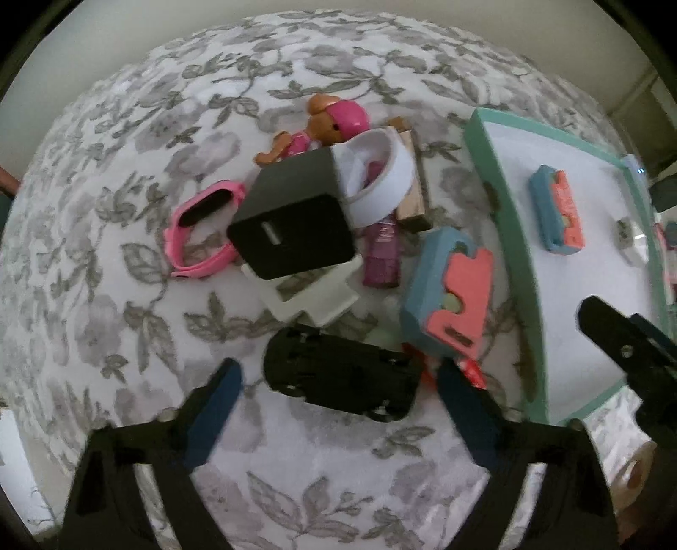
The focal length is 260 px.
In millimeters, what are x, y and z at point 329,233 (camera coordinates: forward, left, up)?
(87, 3, 19)

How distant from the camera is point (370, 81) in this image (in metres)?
0.18

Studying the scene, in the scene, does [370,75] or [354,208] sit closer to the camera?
[354,208]

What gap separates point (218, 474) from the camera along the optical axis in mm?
126

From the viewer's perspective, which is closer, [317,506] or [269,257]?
[269,257]

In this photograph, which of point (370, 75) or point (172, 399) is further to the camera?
point (370, 75)

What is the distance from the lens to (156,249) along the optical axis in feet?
0.50

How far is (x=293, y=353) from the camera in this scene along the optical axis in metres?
0.12

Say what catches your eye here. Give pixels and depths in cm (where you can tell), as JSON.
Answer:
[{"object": "pink wristband", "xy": [203, 229], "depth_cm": 15.3}, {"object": "flowered bedspread", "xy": [106, 296]}, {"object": "blue-and-coral case", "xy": [449, 296], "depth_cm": 11.5}, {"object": "pink cap", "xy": [353, 118], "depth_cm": 13.2}, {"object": "purple tube", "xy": [383, 254], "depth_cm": 14.0}, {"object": "black block", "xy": [296, 220], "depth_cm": 8.3}]

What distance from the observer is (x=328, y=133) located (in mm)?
135

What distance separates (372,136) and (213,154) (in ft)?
0.40

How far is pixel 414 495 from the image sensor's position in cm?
12.4

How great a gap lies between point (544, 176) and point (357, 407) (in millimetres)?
209

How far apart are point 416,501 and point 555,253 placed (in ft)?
0.67

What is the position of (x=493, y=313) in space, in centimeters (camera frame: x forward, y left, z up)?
(14.4, -9.9, -1.4)

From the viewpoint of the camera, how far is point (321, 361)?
11.7cm

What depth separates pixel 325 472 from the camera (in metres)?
0.13

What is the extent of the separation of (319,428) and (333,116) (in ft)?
0.60
